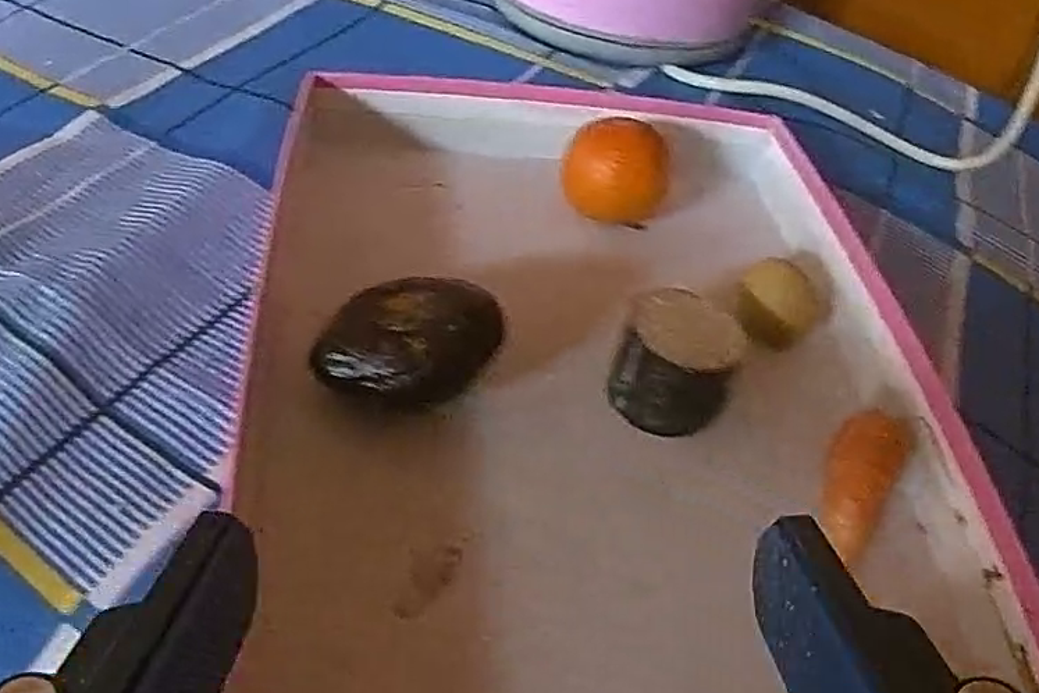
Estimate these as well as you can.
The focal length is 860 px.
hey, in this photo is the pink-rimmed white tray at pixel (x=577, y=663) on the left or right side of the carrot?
Left.

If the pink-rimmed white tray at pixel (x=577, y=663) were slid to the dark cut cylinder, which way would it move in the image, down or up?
Up.

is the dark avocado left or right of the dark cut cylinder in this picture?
Left.

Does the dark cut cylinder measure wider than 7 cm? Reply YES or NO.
NO.

